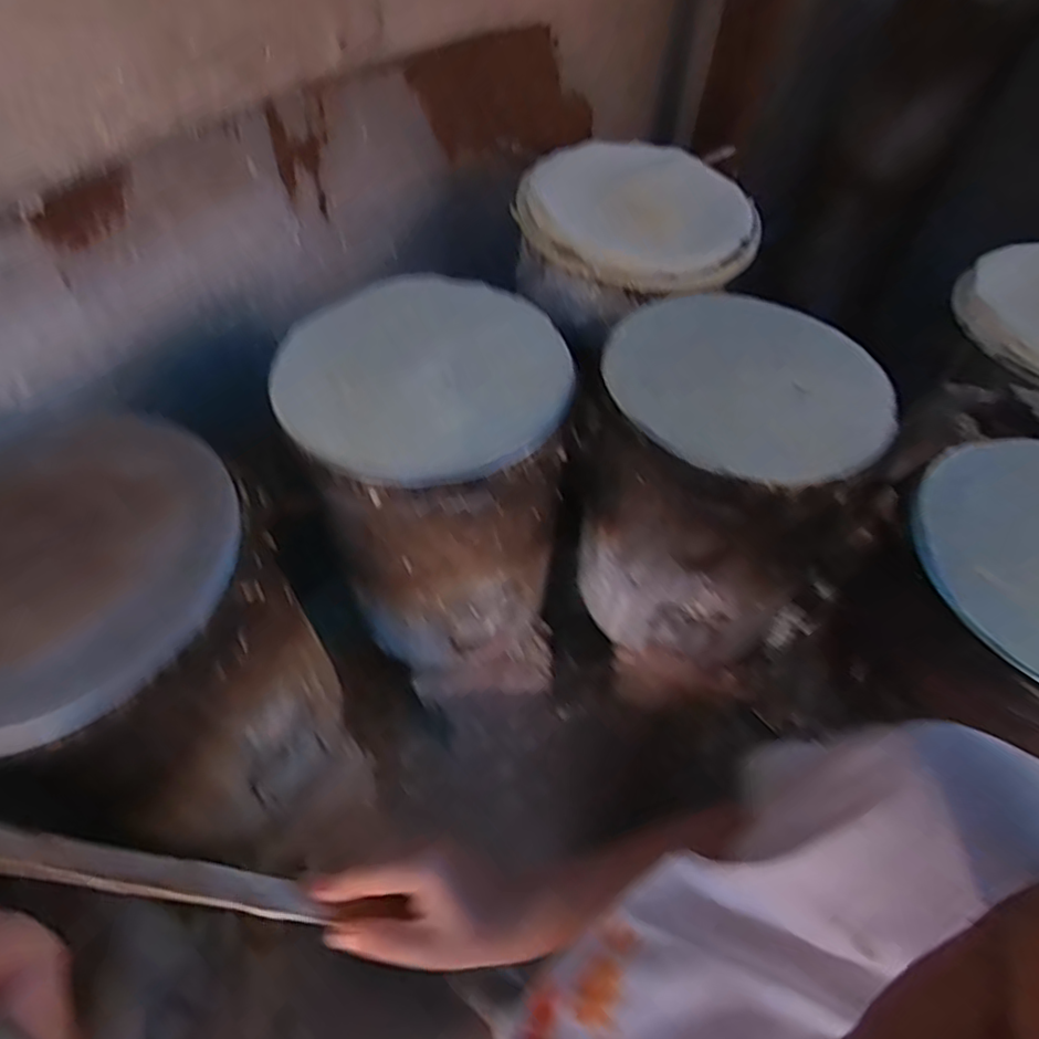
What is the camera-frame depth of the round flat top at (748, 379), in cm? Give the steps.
Edges: (604, 346), (895, 433)
Actual span across the view ~ 40.0 cm
Apparent span = sqrt((895 - 604)**2 + (433 - 346)**2) = 304 px
Focal length ~ 670 px
Distance from the camera = focal length * actual span / apparent span = 670 * 40.0 / 304 = 88.2 cm
